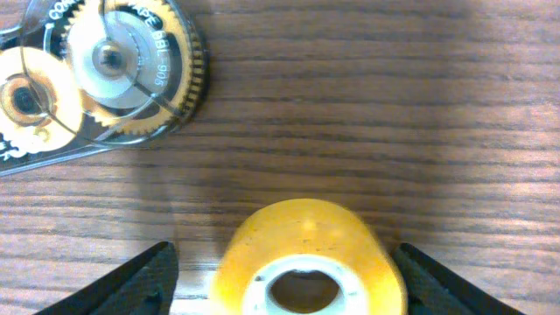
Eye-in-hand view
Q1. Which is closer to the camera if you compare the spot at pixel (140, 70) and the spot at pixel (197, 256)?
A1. the spot at pixel (140, 70)

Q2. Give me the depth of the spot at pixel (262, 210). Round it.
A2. 9cm

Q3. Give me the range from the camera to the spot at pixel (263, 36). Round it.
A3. 8cm

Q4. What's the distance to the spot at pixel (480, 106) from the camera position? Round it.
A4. 9cm

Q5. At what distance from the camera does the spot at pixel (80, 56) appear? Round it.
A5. 8cm

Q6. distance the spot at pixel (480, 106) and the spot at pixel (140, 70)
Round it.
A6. 10cm

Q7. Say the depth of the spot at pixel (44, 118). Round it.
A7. 8cm

